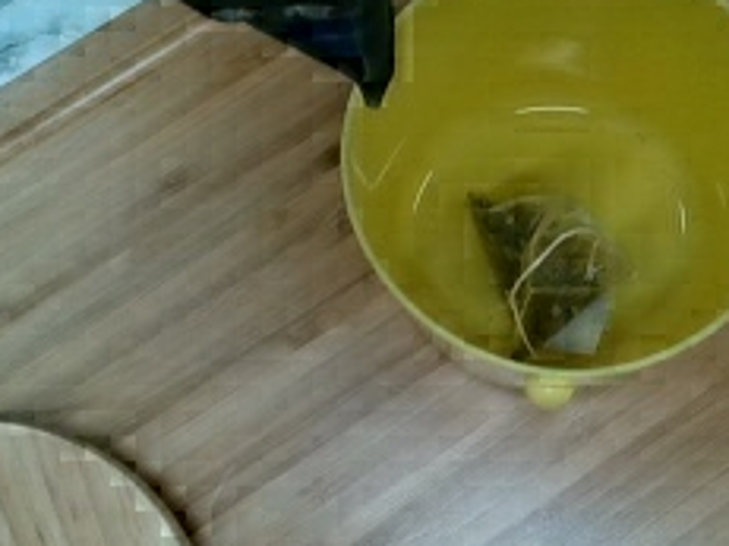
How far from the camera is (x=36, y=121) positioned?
332 mm

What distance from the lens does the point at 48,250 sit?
1.055 ft

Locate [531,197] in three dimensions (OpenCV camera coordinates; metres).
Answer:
(0.051, -0.023, 0.292)

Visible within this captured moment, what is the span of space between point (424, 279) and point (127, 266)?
9.6 cm

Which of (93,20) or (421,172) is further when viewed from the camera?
(93,20)

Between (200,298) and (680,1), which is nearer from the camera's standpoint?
(680,1)

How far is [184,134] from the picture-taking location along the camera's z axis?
0.33 metres

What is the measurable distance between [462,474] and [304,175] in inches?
4.25

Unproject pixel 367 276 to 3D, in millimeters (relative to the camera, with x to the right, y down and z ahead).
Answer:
(1, 1, 308)

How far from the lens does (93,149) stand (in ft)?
1.08

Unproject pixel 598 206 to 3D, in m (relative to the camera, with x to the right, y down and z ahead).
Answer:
(0.072, -0.020, 0.295)

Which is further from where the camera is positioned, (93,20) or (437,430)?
(93,20)

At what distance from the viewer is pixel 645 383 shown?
28.9 cm

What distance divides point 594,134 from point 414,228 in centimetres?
6.3

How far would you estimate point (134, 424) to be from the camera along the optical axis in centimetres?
30.5

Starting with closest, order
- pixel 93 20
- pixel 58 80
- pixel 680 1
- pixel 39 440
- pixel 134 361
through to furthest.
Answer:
1. pixel 680 1
2. pixel 39 440
3. pixel 134 361
4. pixel 58 80
5. pixel 93 20

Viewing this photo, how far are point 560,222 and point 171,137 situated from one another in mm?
130

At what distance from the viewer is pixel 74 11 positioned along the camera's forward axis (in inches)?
14.27

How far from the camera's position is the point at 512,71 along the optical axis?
0.28 meters

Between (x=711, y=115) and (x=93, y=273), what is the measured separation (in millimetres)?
194

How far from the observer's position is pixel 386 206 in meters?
0.28

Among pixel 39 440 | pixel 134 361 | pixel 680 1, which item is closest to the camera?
pixel 680 1

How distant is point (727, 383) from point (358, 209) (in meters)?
0.13
